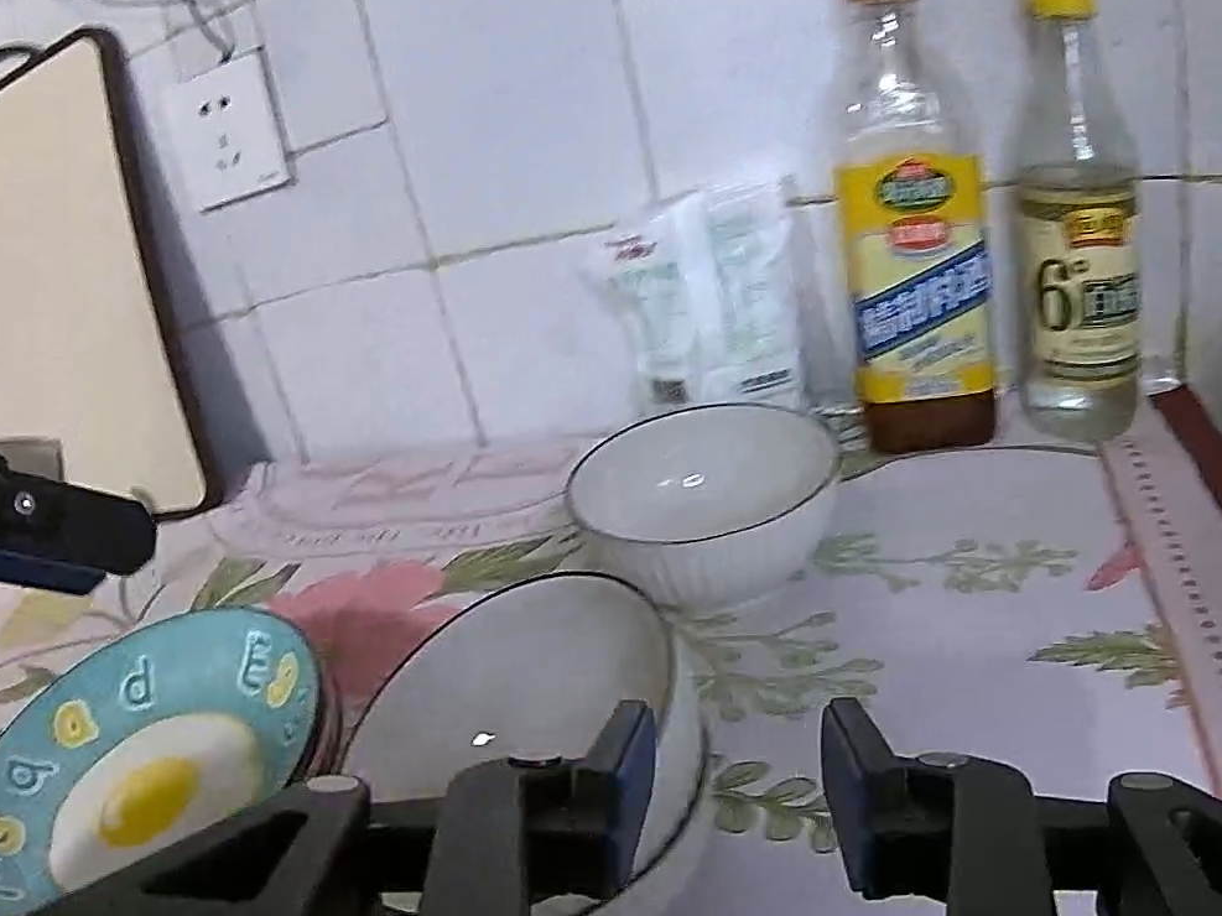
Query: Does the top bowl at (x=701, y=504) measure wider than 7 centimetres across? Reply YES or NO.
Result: YES
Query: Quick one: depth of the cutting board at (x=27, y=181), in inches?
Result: About 19.5 inches
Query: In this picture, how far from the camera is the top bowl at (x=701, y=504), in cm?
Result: About 43.8 centimetres
